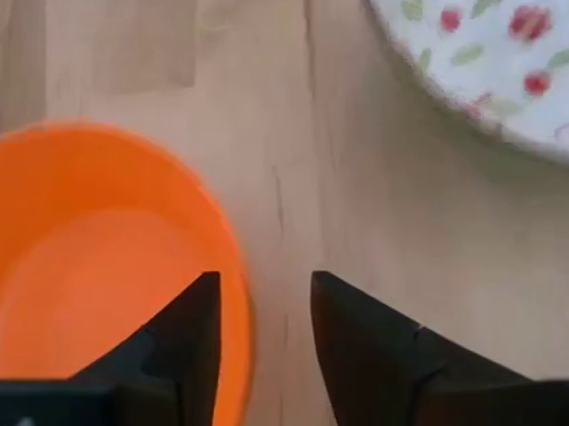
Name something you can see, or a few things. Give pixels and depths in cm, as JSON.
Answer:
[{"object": "bowl", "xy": [47, 269], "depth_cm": 14.9}]

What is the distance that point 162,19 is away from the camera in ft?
0.611

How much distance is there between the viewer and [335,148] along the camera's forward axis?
0.533 ft

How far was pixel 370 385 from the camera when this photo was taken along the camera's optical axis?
7.4 centimetres

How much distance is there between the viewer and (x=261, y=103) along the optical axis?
0.170 metres

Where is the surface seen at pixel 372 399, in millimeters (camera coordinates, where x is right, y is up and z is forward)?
(14, -30, 74)

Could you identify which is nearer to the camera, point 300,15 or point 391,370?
point 391,370

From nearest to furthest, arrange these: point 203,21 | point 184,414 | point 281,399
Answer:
point 184,414, point 281,399, point 203,21

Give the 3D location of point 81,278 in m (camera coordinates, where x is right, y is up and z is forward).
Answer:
(-0.071, -0.023, 0.148)

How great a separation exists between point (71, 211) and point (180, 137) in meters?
0.049

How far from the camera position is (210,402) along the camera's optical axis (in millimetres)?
85

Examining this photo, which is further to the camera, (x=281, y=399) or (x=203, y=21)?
(x=203, y=21)

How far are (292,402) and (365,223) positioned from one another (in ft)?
0.204

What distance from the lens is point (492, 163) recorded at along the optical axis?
15.7 cm

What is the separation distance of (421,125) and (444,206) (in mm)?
30

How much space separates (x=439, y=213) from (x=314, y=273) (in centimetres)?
6.4

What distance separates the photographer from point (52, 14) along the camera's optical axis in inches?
7.58

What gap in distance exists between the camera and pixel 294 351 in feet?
0.470
